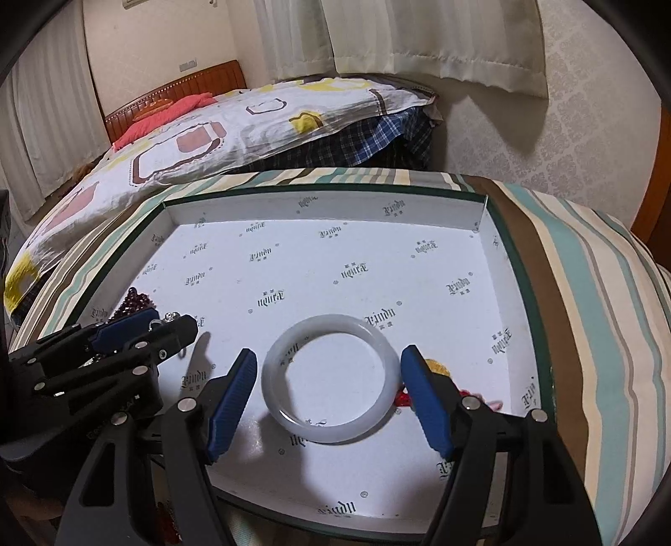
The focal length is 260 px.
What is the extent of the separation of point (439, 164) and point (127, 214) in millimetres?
960

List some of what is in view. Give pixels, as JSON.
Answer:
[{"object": "white bangle", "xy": [331, 384]}, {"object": "striped cloth", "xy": [587, 294]}]

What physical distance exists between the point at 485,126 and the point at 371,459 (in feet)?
2.797

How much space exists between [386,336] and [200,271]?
0.520ft

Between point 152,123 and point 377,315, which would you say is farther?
point 152,123

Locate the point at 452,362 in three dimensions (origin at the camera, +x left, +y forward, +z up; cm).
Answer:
(-6.8, 12.4, -4.0)

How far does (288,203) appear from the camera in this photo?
0.217 metres

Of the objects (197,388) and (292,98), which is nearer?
(197,388)

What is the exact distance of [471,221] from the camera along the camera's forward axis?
18.4cm

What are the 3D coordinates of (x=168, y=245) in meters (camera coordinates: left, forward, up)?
(0.172, 0.238, 0.046)

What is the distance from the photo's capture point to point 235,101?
87.0cm

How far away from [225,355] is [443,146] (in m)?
0.932

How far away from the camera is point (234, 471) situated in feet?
0.325

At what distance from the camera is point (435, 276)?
0.539 feet

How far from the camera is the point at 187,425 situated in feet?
0.205

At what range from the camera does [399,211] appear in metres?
0.198

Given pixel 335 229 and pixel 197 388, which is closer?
pixel 197 388

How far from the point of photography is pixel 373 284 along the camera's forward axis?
0.167 metres
